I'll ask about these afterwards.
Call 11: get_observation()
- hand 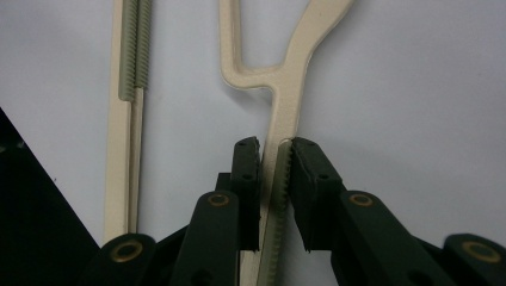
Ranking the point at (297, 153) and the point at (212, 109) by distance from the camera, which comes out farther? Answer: The point at (212, 109).
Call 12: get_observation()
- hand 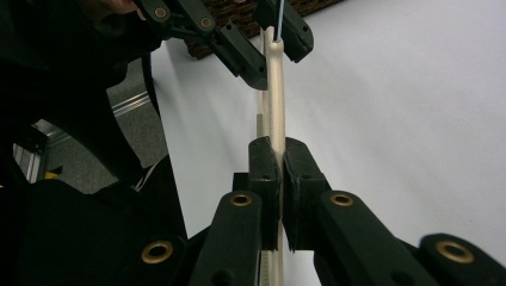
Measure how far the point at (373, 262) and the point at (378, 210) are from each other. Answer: Approx. 6.4 in.
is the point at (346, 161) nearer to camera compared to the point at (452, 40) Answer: Yep.
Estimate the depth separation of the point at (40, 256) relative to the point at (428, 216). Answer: Approx. 2.5 in.
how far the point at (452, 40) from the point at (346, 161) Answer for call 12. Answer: Approx. 7.4 in.
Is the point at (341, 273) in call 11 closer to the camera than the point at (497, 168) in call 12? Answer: Yep.
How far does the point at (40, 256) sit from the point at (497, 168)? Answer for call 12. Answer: Approx. 15.7 in.
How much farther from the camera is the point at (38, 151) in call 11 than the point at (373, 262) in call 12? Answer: 3.7 in.
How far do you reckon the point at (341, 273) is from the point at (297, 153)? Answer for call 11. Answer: Approx. 1.4 in.
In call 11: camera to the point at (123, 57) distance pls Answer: Approx. 5.0 in.
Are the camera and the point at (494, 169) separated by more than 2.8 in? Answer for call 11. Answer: Yep.
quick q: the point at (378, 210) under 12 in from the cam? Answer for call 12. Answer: Yep.
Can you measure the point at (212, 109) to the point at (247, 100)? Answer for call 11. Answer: Approx. 0.7 in.
